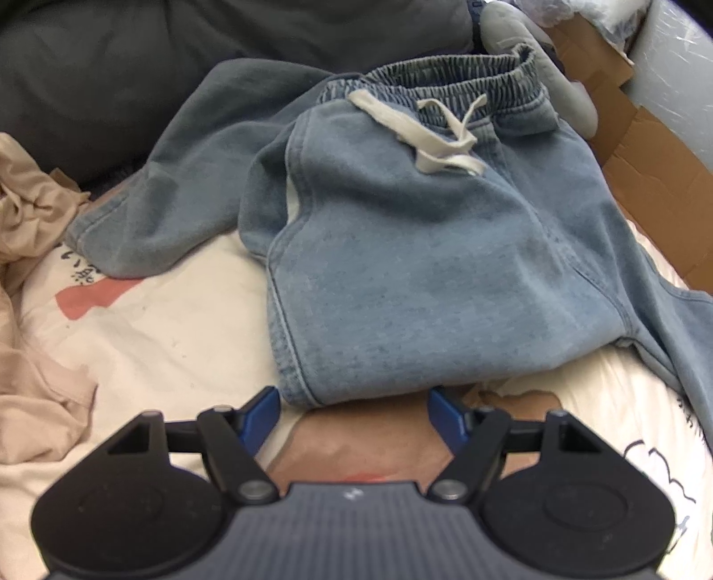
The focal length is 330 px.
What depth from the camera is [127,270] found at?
16.8cm

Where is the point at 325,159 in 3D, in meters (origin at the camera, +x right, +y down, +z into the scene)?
(-0.017, -0.077, 0.167)

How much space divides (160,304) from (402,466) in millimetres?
162

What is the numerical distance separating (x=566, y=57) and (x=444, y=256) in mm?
572

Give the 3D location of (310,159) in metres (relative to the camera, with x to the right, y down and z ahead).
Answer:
(-0.026, -0.077, 0.168)

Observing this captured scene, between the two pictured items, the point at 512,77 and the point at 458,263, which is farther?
the point at 512,77

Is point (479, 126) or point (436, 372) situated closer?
point (436, 372)

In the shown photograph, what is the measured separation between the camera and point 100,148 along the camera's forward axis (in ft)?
0.719

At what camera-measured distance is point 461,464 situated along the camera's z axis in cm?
6.3

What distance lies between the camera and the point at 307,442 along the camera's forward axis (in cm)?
14.1

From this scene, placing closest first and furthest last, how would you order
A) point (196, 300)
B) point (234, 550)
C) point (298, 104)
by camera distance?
point (234, 550) < point (196, 300) < point (298, 104)

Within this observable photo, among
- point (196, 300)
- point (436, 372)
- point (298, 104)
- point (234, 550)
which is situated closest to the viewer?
point (234, 550)

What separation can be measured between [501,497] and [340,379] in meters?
0.089

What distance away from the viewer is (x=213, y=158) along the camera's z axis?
8.28 inches

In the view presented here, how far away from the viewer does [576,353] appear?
0.154m

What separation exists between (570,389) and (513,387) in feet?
0.186

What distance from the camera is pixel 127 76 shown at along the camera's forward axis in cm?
18.9

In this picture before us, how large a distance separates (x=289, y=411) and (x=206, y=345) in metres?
0.057

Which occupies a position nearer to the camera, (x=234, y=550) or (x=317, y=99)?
(x=234, y=550)

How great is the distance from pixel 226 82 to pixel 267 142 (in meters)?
0.072

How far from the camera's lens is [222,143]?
21.4 cm

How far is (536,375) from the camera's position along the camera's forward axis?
187 mm

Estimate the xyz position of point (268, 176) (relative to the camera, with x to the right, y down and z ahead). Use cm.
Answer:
(-5.5, -7.6, 18.7)
